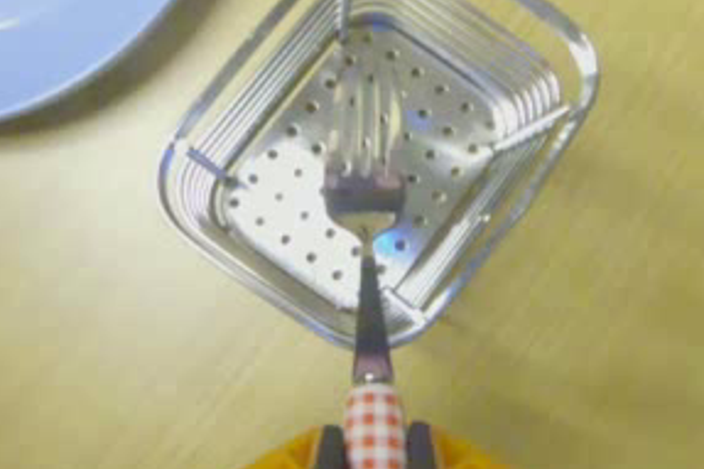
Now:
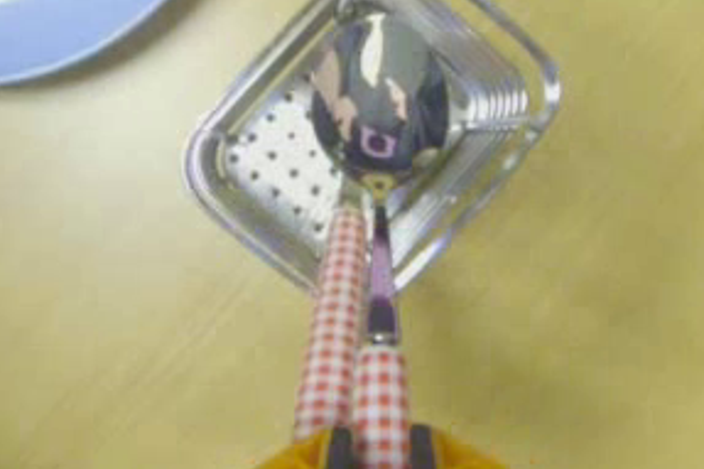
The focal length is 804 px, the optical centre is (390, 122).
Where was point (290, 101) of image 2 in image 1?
[294, 136]
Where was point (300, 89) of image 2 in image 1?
[304, 122]
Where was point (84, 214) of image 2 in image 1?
[84, 265]
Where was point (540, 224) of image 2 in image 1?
[596, 245]
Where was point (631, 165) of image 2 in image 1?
[688, 171]
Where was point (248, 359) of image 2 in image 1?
[280, 420]
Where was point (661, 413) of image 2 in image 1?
out of view
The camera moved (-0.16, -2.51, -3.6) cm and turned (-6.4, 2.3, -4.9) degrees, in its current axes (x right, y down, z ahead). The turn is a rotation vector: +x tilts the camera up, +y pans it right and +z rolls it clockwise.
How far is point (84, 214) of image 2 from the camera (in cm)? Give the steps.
In image 1: (84, 265)
Lens distortion: too large to triangulate
Depth ≈ 32.2 cm
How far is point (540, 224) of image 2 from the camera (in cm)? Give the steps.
In image 1: (596, 245)
Lens distortion: too large to triangulate
Depth ≈ 34.8 cm
